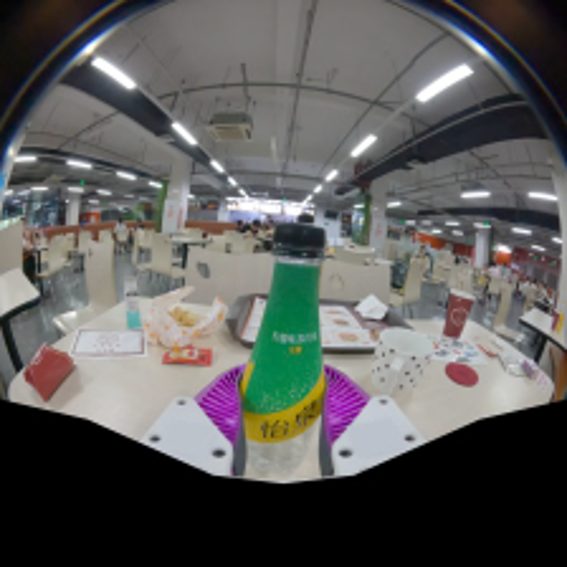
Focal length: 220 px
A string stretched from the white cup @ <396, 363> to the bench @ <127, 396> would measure 0.37 meters.
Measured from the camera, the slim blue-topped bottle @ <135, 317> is 0.37 meters away.
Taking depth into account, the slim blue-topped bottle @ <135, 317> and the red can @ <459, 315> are 0.78 meters apart.
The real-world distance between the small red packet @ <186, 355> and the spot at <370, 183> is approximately 6.95 meters.
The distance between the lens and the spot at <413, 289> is 1.81 meters.
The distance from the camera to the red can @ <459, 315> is 0.45 meters.
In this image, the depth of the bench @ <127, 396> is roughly 0.20 meters.
